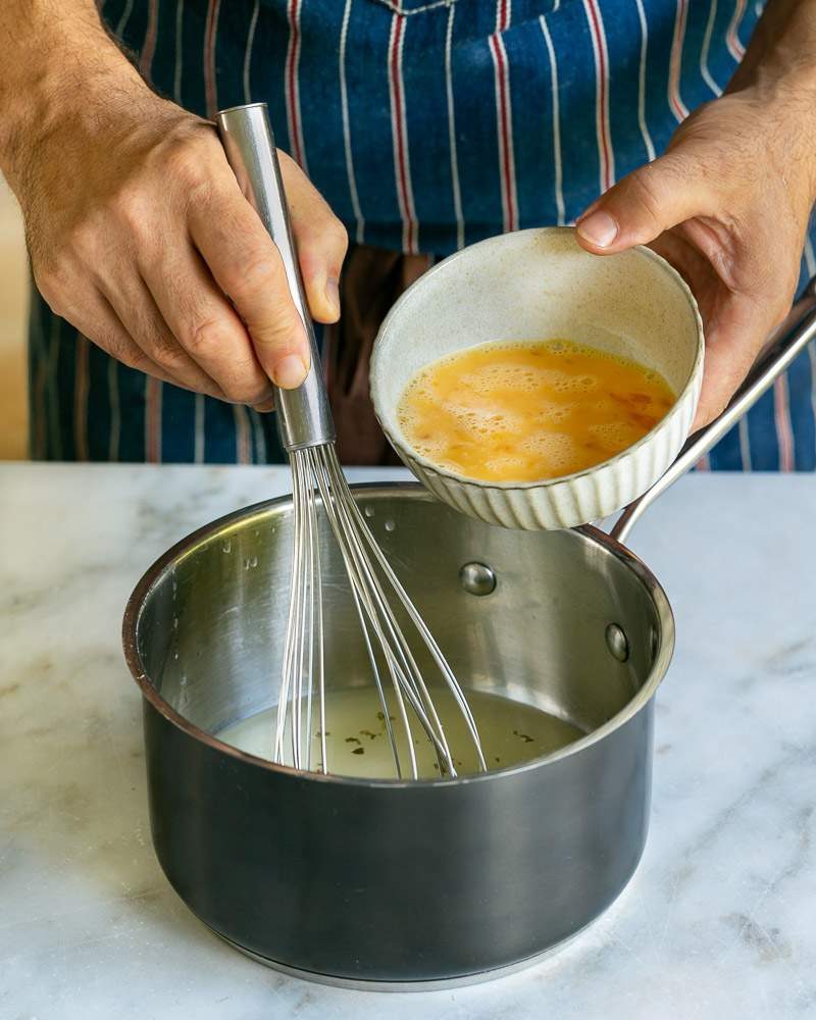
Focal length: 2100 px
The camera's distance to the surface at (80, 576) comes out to 90.1 cm.
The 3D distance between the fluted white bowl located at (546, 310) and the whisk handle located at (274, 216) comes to 11.7 cm.
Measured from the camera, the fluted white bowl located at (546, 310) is 77.7 cm away.
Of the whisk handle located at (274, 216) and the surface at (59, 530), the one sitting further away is the surface at (59, 530).
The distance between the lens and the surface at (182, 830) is 68.3 cm.
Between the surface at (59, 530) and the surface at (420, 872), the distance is 34.3 cm.
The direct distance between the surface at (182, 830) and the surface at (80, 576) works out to 24.1 cm.
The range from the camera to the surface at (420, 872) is 64.7 cm.
